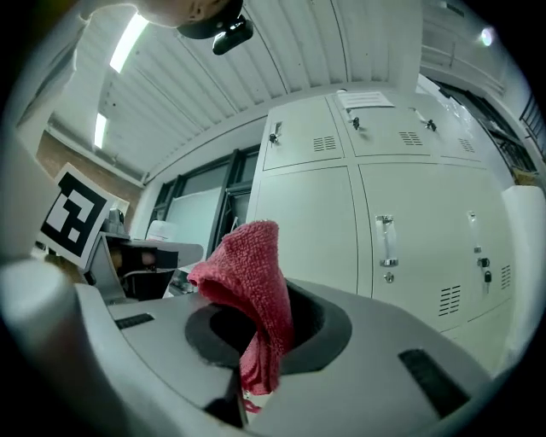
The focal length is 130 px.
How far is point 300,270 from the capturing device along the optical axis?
0.270m

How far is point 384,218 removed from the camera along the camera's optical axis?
23.2 centimetres

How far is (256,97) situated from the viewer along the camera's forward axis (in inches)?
49.68

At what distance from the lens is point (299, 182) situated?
34.9 centimetres

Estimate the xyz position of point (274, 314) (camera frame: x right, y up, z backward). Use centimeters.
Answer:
(0.0, -5.7, -6.4)

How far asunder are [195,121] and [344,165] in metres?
2.275

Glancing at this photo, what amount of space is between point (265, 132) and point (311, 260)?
1.729 feet

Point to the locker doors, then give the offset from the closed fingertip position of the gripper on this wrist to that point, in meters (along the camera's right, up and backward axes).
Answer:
[316, 230], offset (0.105, 0.020, -0.182)

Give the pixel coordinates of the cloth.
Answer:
(246, 282)

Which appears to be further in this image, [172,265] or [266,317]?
[172,265]

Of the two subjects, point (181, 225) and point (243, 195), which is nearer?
point (243, 195)

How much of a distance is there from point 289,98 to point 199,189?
2004 mm

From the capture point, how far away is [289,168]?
37.9cm

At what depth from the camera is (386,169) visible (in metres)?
0.258

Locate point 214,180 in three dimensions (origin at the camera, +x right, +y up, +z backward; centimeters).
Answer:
(-98.1, 58.5, -199.5)

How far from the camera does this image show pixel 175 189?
238.1 centimetres

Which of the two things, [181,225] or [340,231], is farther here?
[181,225]

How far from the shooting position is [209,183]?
6.705 ft

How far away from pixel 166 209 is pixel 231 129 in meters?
2.096
